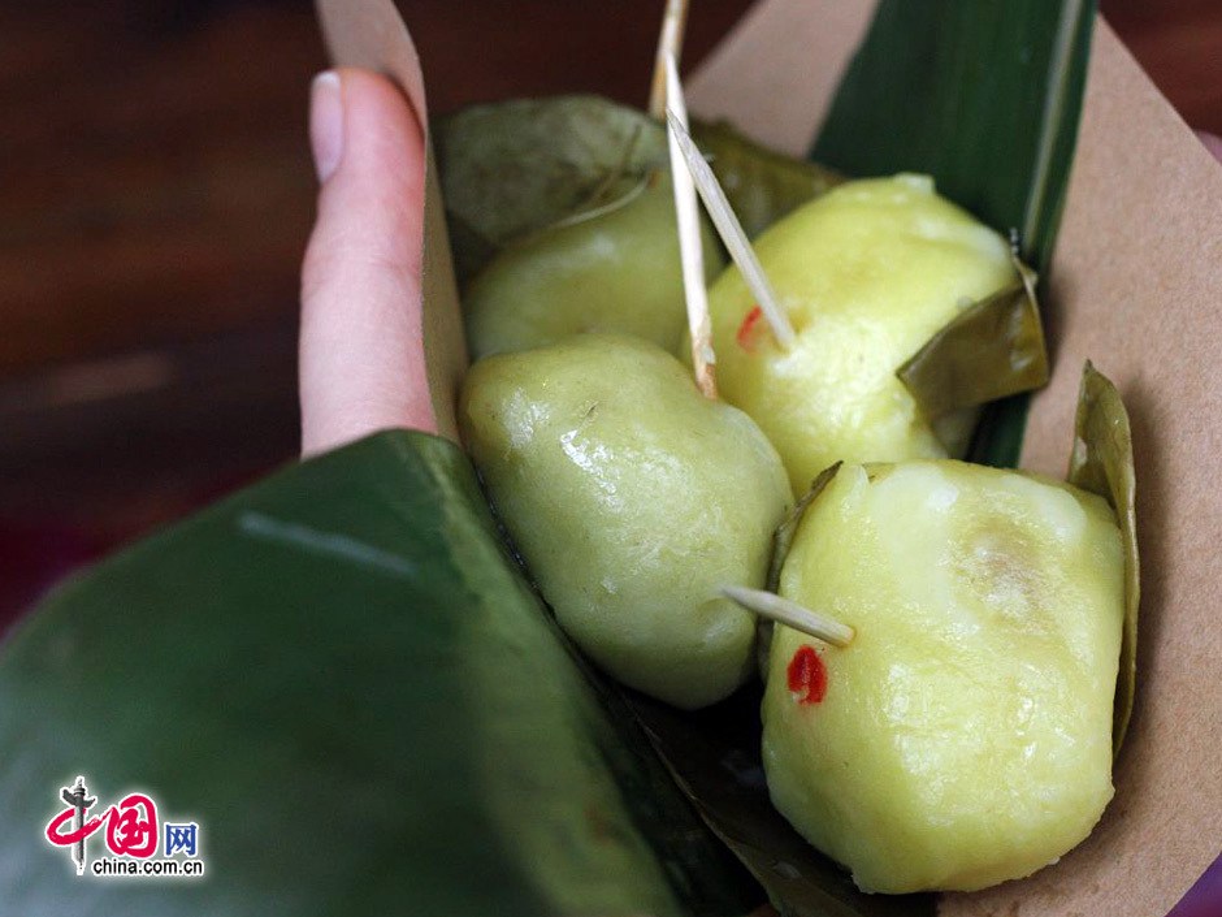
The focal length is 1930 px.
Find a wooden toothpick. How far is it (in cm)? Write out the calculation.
Pixel: (689, 243)
Opposite edges: (668, 53), (707, 397)
Apparent size = √((707 − 668)² + (397 − 53)²) = 346 px
Actual size ≈ 4.3 cm
Depth = focal length × actual size / apparent size = 1930 × 4.3 / 346 = 24.0 cm
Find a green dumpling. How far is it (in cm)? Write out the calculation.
Pixel: (947, 675)
Opposite edges: (911, 890), (982, 468)
Apparent size = √((982 − 911)² + (890 − 468)²) = 428 px
Actual size ≈ 4.7 cm
Depth = focal length × actual size / apparent size = 1930 × 4.7 / 428 = 21.2 cm
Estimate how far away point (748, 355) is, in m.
0.248
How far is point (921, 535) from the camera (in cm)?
21.7
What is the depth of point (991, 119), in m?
0.266
